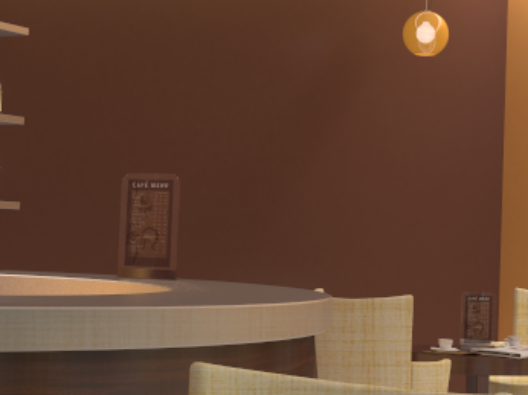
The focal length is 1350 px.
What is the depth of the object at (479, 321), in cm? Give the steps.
Edges: (480, 293), (476, 346)
Physical span ≈ 30.4 cm
Apparent span = sqrt((480 - 476)^2 + (346 - 293)^2) = 53 px
Distance = focal length * physical span / apparent span = 1350 * 30.4 / 53 = 774.3 cm
